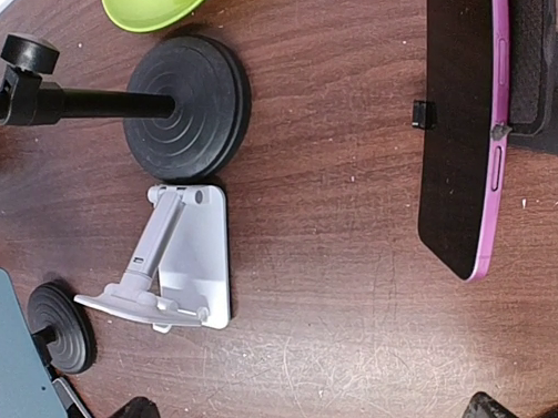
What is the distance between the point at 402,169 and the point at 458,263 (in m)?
0.082

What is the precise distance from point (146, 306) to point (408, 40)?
0.222 m

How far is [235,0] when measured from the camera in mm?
245

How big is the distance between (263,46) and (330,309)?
18.6 centimetres

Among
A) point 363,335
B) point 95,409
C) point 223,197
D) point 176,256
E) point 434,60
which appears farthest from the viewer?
point 95,409

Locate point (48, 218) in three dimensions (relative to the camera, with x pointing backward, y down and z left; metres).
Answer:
(-0.372, 0.009, 0.262)

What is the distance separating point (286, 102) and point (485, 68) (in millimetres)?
140

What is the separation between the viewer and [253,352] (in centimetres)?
27.9

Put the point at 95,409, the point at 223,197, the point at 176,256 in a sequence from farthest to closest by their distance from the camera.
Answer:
1. the point at 95,409
2. the point at 176,256
3. the point at 223,197

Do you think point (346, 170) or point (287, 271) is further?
point (287, 271)

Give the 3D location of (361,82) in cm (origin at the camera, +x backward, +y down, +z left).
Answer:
(-21.9, -7.8, -5.0)

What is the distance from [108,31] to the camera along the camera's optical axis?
0.987 ft

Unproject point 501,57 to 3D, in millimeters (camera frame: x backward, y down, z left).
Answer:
(-114, -57, -81)

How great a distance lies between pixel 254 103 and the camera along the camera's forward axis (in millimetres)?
250

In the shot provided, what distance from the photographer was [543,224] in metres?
0.185

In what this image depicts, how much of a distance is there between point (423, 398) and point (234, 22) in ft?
0.983

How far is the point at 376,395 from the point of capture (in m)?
0.242

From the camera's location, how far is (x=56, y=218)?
14.36 inches

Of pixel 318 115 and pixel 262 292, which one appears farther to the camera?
pixel 262 292

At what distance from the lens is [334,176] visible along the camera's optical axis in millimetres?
234

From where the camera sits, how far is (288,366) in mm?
268

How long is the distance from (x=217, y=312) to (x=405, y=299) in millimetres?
138
